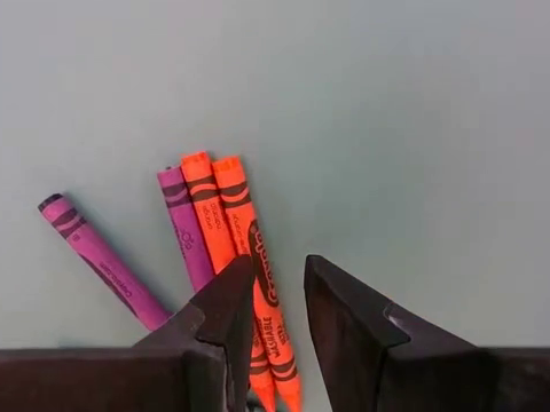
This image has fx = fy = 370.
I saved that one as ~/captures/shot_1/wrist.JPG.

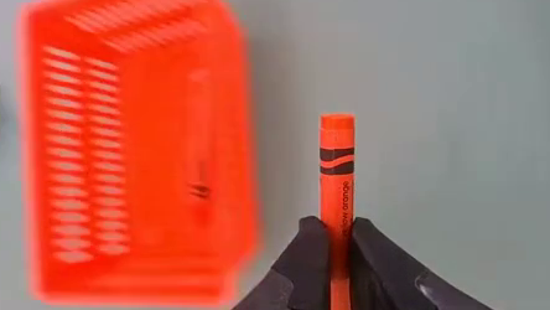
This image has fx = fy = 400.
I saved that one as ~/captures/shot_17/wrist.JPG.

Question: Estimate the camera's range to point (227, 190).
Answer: Estimated at 182 mm.

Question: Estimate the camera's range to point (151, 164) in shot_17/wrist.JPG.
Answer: Close to 254 mm.

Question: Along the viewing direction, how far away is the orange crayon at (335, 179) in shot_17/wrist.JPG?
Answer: About 93 mm.

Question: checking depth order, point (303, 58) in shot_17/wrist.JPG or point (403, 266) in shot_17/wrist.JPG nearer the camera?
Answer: Point (403, 266) in shot_17/wrist.JPG, I think.

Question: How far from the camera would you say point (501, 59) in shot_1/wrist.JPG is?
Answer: 112 mm, roughly.

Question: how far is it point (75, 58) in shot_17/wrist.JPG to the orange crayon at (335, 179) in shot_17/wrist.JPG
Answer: Roughly 208 mm in a straight line.

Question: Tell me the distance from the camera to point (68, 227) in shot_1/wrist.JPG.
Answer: That's 111 mm.

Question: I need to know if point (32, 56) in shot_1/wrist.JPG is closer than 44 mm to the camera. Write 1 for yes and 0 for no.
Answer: 0

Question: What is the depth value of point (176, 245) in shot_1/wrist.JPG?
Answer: Depth: 118 mm.

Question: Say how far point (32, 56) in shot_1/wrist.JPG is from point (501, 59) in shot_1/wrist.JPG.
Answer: 137 mm or so.

